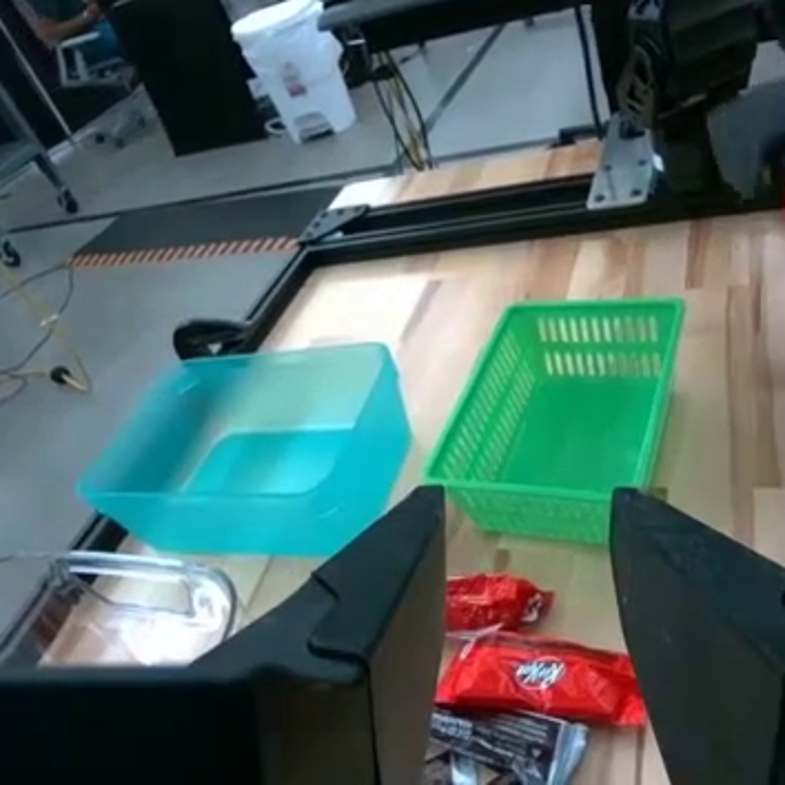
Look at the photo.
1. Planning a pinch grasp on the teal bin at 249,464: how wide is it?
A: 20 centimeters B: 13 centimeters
A
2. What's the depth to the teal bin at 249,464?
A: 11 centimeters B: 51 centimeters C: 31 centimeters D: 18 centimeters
B
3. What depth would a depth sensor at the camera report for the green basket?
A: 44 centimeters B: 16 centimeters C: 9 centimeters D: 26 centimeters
A
